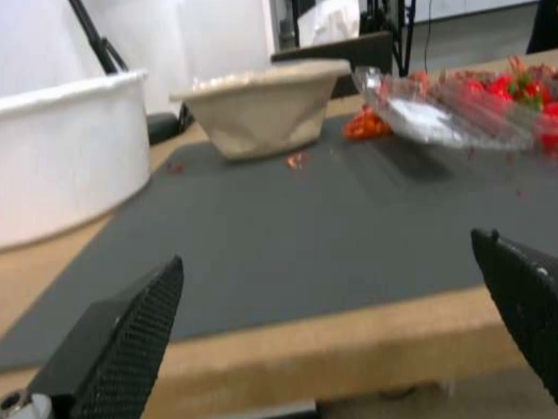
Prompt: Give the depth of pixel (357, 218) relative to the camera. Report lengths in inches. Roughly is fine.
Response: Depth: 10 in.

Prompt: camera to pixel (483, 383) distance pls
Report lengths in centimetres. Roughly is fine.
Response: Roughly 109 cm.

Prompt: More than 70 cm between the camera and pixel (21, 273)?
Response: no

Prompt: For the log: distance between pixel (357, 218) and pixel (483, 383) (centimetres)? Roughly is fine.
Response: Approximately 113 cm.

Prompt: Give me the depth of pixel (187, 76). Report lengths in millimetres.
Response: Depth: 757 mm.

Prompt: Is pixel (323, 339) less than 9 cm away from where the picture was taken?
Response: no

